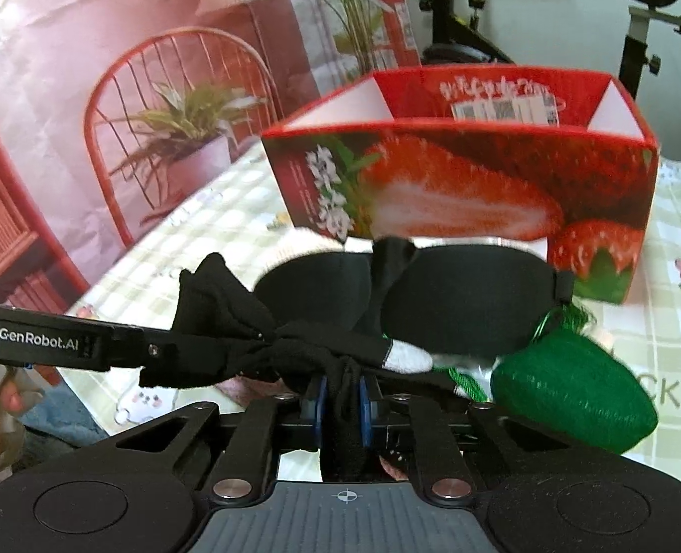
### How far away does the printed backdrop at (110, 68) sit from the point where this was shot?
48.9 cm

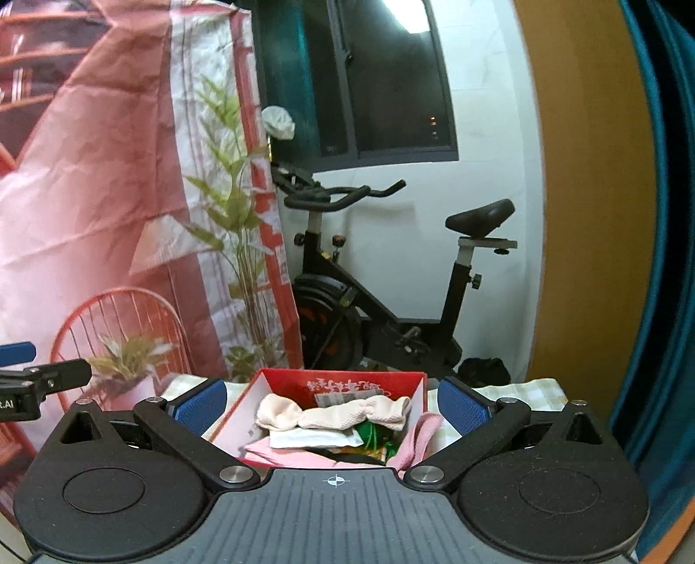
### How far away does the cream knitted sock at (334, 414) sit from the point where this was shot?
53.0 cm

